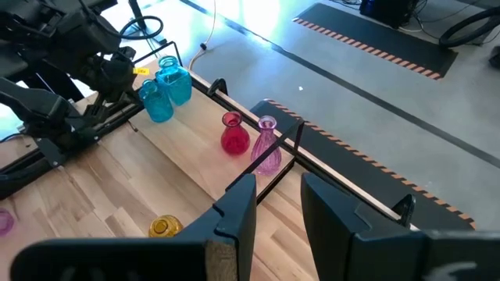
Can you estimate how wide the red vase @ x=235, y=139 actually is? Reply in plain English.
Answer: Something like 56 millimetres.
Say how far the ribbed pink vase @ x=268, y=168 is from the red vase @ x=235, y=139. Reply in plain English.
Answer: Around 96 millimetres.
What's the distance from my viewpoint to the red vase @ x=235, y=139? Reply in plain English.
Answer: 564 millimetres from the camera.
